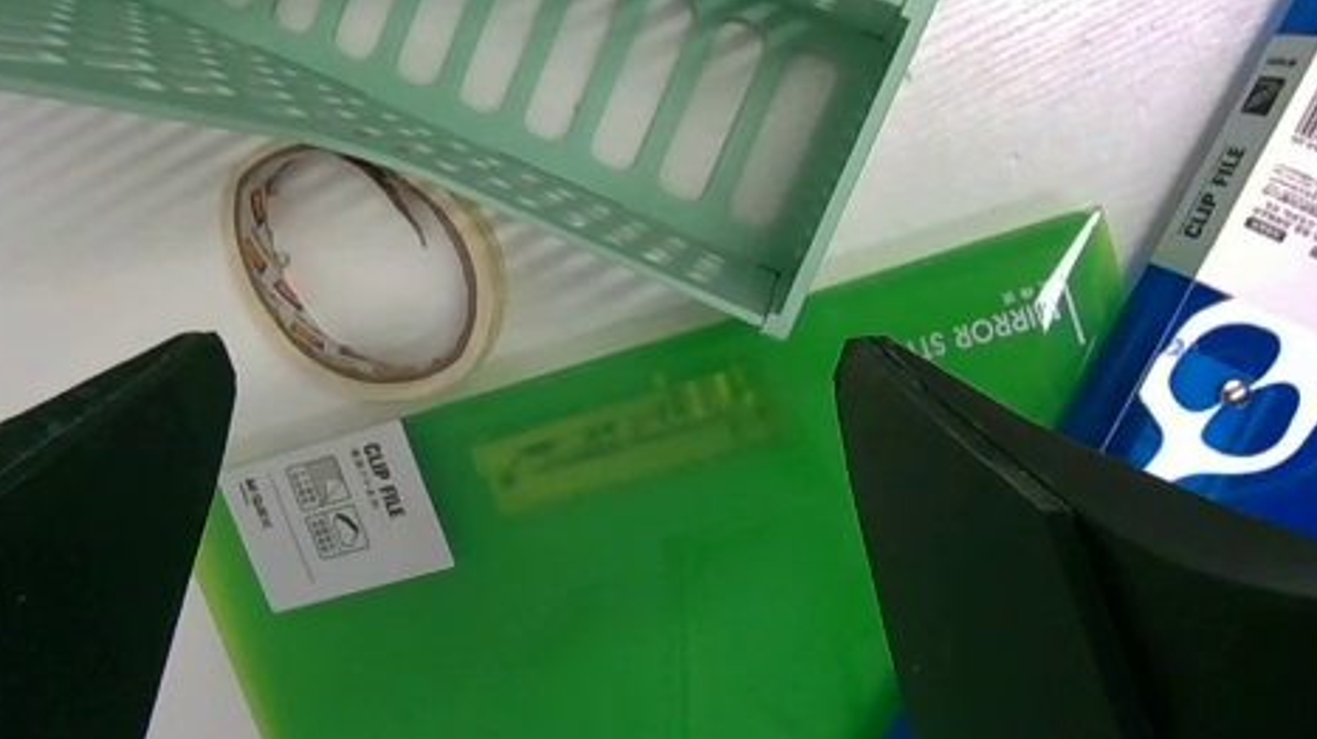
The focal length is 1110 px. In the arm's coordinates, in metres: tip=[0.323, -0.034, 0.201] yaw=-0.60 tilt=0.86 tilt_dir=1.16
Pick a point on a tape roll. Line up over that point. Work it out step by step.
Tape roll: at (362, 269)
Going straight down, the gripper lands at: (658, 282)
Error right in the image ≈ -0.113 m
Error up in the image ≈ -0.005 m
Image right, in the arm's axes = (cos(yaw), sin(yaw)) = (cos(-0.60), sin(-0.60)) = (0.825, -0.565)
Image up, in the arm's axes = (-sin(yaw), cos(yaw)) = (0.565, 0.825)
Move = error right · image right + error up · image up = -0.113 · (0.825, -0.565) + (-0.005) · (0.565, 0.825) = (-0.096, 0.060) m
Goal = tip + move = (0.323, -0.034) + (-0.096, 0.060) = (0.227, 0.026) m
Distance to move = √((-0.096)² + 0.060²) = 0.113 m
Lined up before the move (within 0.02 m)? 0.113 ≥ 0.02, so no
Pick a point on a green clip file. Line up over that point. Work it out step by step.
Green clip file: at (652, 678)
Going straight down, the gripper lands at: (658, 282)
Error right in the image ≈ -0.014 m
Error up in the image ≈ -0.136 m
Image right, in the arm's axes = (cos(yaw), sin(yaw)) = (cos(-0.60), sin(-0.60)) = (0.825, -0.565)
Image up, in the arm's axes = (-sin(yaw), cos(yaw)) = (0.565, 0.825)
Move = error right · image right + error up · image up = -0.014 · (0.825, -0.565) + (-0.136) · (0.565, 0.825) = (-0.088, -0.104) m
Goal = tip + move = (0.323, -0.034) + (-0.088, -0.104) = (0.235, -0.138) m
Distance to move = √((-0.088)² + (-0.104)²) = 0.136 m
Lined up before the move (within 0.02 m)? 0.136 ≥ 0.02, so no
